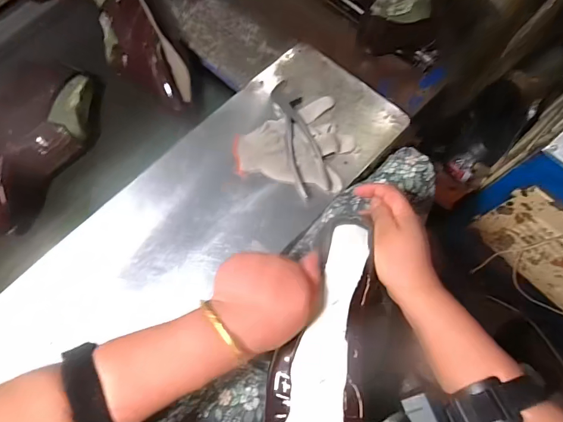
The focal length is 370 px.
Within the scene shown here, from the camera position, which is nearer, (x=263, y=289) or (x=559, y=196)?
(x=263, y=289)

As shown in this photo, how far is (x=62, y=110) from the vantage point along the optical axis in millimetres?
552

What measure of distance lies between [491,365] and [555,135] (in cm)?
53.5

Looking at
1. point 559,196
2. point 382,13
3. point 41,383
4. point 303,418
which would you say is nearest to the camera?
point 41,383

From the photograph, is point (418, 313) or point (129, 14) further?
point (129, 14)

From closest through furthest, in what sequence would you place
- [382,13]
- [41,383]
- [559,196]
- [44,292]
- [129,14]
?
[41,383]
[44,292]
[129,14]
[382,13]
[559,196]

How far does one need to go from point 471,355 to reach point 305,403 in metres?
0.147

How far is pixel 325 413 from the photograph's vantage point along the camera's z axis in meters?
0.324

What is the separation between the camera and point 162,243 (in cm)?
50.1

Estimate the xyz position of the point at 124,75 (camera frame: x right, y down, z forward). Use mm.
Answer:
(-250, -215, 592)

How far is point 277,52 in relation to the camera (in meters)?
0.598

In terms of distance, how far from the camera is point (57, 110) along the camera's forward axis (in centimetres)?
54.8

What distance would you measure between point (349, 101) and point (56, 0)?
1.910 ft

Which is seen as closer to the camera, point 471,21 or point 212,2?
point 471,21

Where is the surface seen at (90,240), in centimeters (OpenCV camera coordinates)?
(-25.7, 4.0, 50.1)

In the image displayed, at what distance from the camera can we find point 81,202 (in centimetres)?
57.6

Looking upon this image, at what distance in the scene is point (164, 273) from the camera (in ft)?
1.616

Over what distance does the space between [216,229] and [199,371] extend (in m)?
0.235

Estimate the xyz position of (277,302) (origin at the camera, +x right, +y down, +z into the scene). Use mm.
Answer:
(-4, 79, 319)

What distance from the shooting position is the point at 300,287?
13.01 inches

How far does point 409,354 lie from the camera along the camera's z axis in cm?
42.3

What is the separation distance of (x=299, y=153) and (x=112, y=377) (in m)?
0.358

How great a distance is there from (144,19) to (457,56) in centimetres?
48.4
